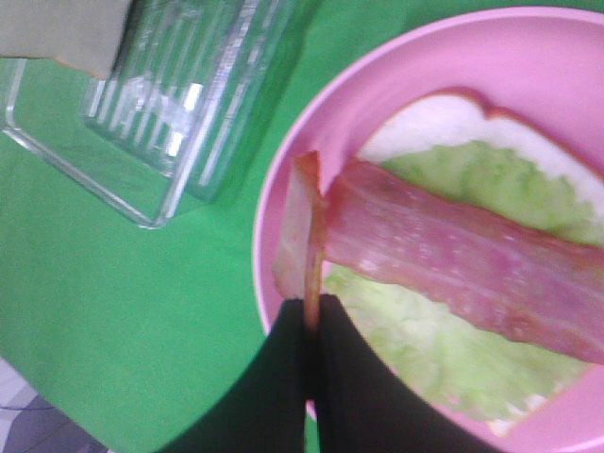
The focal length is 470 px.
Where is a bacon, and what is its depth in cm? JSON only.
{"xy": [527, 285], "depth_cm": 18.1}
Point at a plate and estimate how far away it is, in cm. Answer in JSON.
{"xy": [533, 60], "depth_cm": 19.2}
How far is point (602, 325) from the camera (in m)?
0.17
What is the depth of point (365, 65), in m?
0.20
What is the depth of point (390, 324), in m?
0.21
